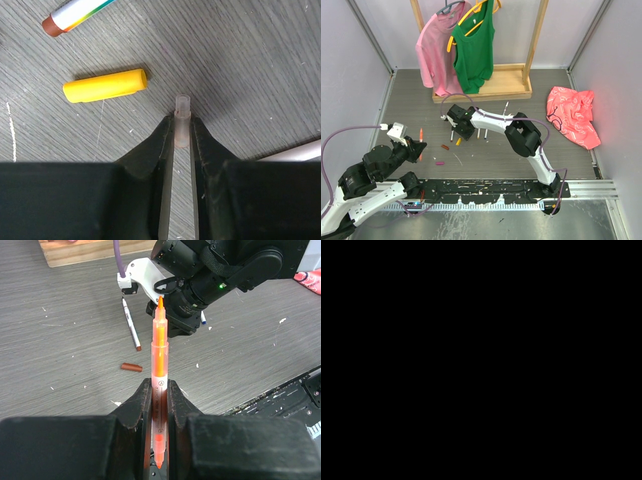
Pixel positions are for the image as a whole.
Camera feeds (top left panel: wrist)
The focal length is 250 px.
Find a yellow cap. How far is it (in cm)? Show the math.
Pixel: (105, 86)
Edge pixels: (65, 95), (147, 79)
Size in the image = sqrt((147 - 65)**2 + (95 - 79)**2) = 84 px
True size ~ 4.3 cm
Distance = focal length * true size / size in the image = 250 * 4.3 / 84 = 12.8 cm
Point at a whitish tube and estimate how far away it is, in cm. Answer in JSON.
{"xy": [183, 110], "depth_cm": 14.2}
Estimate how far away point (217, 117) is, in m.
0.149
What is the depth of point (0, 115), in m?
0.149
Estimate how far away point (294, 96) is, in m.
0.140
